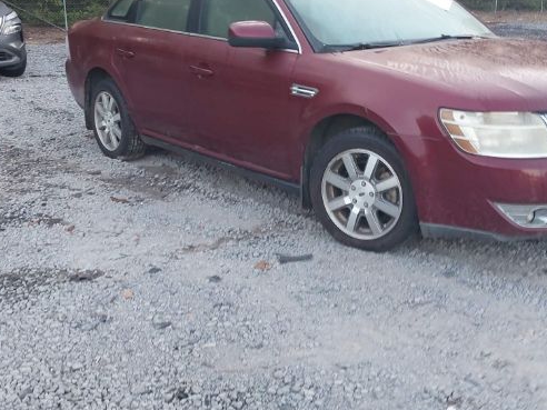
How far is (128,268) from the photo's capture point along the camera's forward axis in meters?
4.80

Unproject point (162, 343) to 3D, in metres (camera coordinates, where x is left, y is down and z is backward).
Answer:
(0.51, 0.64, -3.88)

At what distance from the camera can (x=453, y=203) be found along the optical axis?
434 cm

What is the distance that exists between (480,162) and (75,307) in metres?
2.19

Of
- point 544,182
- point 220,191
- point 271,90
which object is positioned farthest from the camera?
point 220,191

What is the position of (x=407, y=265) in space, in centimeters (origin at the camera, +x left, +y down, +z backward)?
(-76, 34, -469)

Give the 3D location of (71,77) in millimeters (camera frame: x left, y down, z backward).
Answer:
(1808, -1148, -7594)

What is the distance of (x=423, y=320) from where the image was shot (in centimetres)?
403

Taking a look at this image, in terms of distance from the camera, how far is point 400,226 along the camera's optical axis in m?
4.65

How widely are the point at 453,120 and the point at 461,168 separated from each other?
25 cm

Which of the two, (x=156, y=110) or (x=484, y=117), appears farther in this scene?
(x=156, y=110)

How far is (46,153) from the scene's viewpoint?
7.65m

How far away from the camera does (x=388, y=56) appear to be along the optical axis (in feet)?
16.2

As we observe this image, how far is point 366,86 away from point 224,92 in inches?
51.5

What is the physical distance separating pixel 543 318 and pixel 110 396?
2070 mm

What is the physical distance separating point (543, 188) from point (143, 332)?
2.08 metres

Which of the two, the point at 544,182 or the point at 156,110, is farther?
the point at 156,110

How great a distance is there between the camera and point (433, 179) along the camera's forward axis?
4.37 meters

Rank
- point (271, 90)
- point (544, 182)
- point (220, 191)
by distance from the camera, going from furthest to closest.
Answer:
1. point (220, 191)
2. point (271, 90)
3. point (544, 182)

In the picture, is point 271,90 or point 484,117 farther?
point 271,90

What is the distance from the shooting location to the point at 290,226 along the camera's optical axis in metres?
5.45

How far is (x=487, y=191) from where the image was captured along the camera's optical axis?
4211mm

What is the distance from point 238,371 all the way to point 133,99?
356 cm
